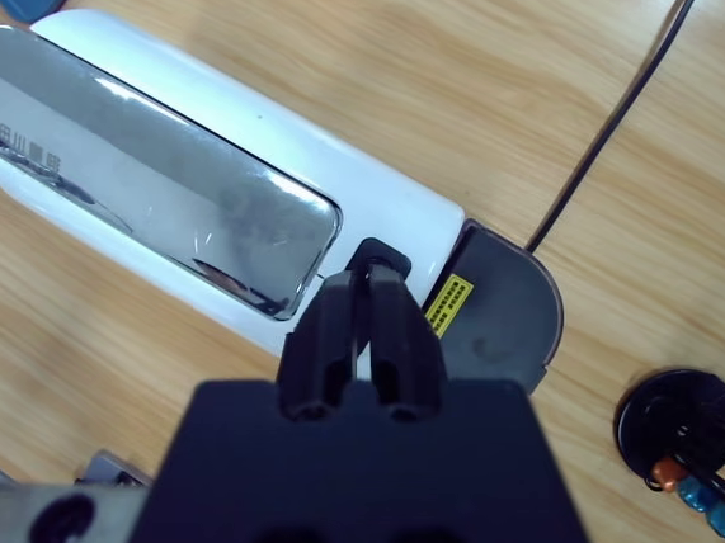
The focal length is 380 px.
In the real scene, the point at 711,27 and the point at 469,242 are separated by 33 cm, point to point.
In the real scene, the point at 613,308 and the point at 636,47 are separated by 22 cm, point to point.
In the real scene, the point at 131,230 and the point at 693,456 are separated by 42 cm, point to point.
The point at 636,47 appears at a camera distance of 32 cm.
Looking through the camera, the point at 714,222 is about 32 cm away.
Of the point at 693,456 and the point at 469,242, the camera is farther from the point at 693,456.
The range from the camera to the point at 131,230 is 15 cm.
